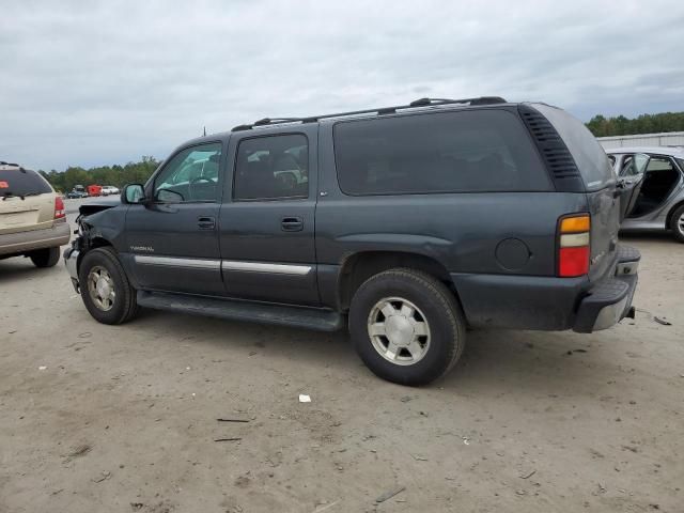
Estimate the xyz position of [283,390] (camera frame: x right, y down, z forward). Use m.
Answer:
(-0.41, 0.95, 3.85)

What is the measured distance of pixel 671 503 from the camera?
2459 mm

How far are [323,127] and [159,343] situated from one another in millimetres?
2497

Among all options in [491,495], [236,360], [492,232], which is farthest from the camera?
[236,360]

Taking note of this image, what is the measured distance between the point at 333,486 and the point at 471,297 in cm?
145

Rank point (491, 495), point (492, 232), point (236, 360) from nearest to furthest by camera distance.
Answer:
1. point (491, 495)
2. point (492, 232)
3. point (236, 360)

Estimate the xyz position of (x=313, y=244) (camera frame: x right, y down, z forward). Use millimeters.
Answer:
(-209, -91, 4004)

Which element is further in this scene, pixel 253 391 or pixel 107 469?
pixel 253 391

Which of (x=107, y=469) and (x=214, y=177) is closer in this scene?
(x=107, y=469)

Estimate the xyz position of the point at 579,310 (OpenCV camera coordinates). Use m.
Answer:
(1.41, 0.32, 3.21)

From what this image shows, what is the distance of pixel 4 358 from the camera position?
4.77 m

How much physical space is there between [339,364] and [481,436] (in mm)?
1436

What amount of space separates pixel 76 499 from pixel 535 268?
9.05 feet

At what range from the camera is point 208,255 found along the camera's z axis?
4.61 metres

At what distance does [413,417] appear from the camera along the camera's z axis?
3.37 meters

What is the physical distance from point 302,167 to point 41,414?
8.19 feet

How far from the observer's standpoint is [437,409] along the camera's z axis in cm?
346

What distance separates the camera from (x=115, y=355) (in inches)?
185

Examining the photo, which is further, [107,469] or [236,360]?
[236,360]

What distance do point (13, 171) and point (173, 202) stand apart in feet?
16.3

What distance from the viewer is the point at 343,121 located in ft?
13.2

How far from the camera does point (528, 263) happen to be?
10.6ft

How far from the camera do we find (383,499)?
258 cm
